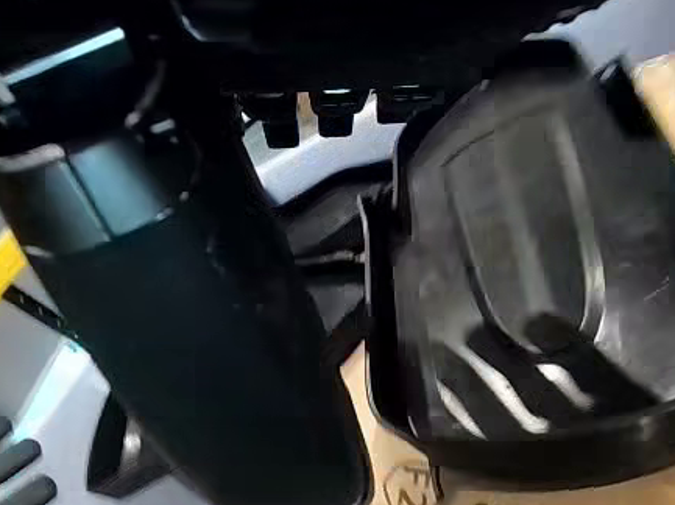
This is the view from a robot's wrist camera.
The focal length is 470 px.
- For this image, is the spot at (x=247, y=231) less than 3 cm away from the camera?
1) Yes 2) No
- 2)
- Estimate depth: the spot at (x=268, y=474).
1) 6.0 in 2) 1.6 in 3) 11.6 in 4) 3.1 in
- 4)
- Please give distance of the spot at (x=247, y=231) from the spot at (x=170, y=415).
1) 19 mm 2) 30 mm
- 2)
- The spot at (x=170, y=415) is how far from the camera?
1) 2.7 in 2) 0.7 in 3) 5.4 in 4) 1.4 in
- 1)
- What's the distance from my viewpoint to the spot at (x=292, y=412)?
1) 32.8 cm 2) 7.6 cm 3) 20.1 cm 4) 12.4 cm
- 2)
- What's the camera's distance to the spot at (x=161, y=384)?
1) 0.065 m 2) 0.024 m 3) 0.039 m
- 1)
